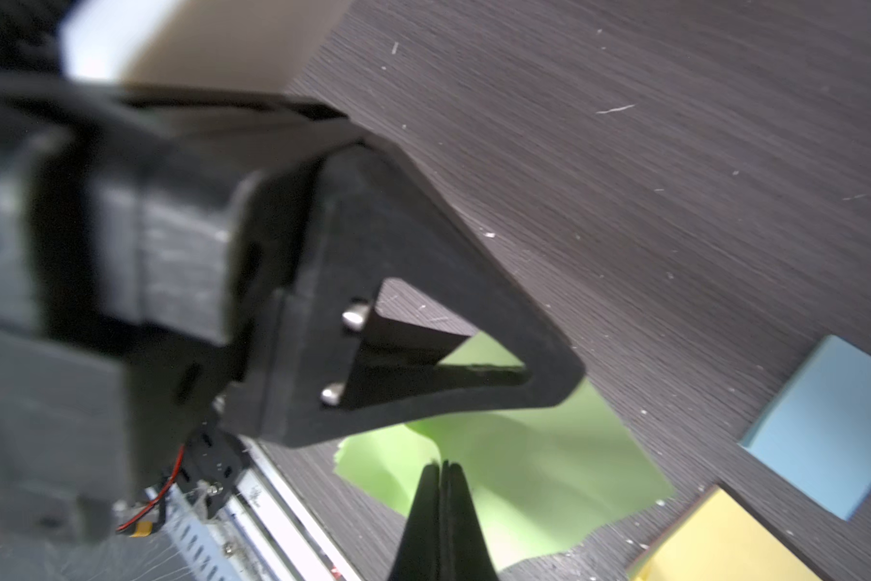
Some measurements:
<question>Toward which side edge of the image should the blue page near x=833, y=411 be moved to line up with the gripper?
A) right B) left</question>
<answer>B</answer>
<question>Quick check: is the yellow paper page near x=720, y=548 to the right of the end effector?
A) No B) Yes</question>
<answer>B</answer>
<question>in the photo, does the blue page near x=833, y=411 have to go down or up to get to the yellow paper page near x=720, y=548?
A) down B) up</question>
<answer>A</answer>
